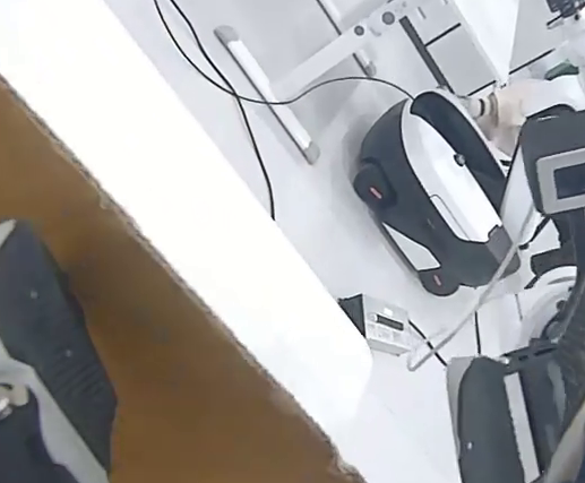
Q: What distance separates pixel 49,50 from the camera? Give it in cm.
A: 45 cm.
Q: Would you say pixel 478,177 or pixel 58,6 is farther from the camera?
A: Pixel 478,177.
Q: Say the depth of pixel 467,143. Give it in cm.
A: 196 cm.
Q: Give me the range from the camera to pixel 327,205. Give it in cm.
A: 174 cm.
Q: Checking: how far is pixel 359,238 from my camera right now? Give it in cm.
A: 180 cm.
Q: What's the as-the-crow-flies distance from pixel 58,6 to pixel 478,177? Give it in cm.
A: 171 cm.
